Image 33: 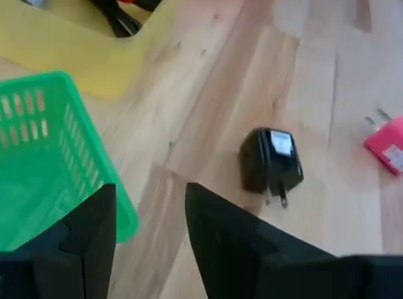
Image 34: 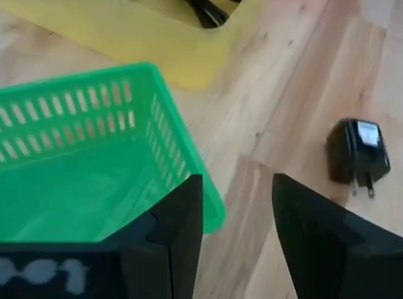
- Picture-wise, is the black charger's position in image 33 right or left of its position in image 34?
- Left.
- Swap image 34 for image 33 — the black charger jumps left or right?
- Left.
